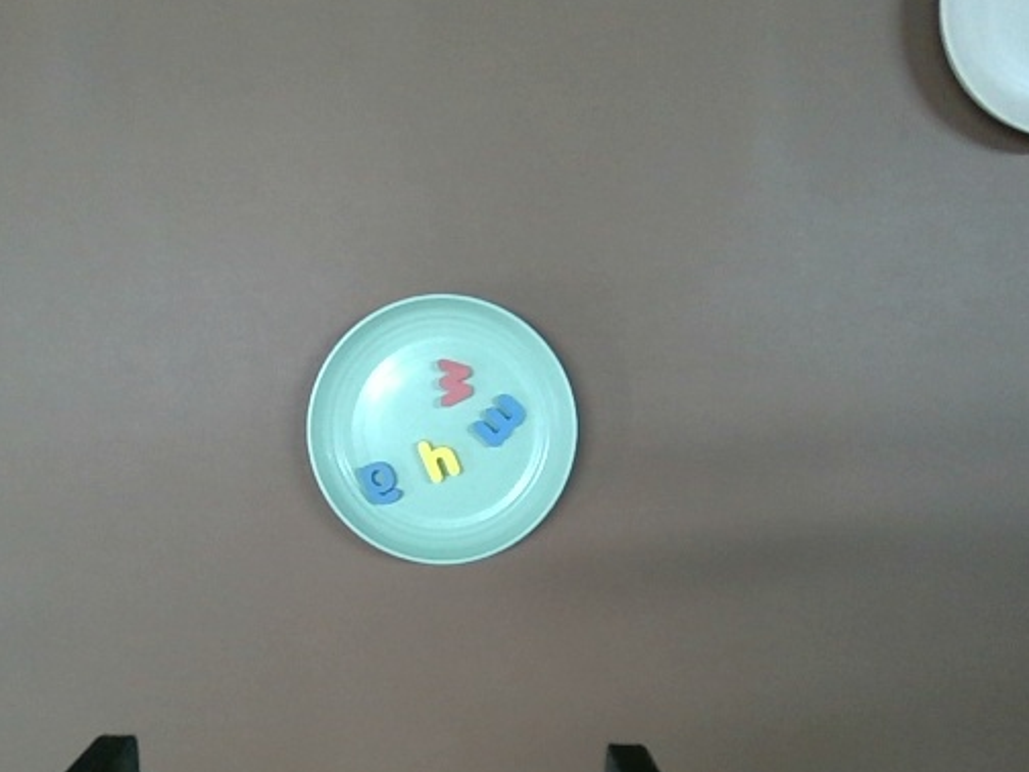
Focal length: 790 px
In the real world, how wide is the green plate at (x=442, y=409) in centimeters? ~20.0 cm
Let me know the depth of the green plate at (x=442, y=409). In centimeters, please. ~60.6 cm
